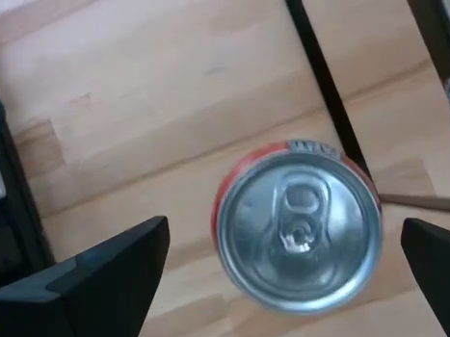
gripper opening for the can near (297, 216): 2.2 in.
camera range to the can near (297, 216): 4.0 in.
